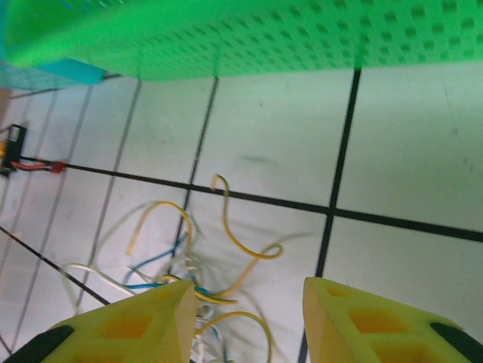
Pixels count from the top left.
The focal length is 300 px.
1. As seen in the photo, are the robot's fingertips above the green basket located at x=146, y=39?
No.
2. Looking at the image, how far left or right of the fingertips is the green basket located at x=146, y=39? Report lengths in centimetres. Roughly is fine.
Left: 5 centimetres.
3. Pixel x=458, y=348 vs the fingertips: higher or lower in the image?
Lower.
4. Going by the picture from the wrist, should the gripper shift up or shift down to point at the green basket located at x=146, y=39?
Up.
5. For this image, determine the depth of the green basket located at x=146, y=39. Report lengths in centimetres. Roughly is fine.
Around 15 centimetres.
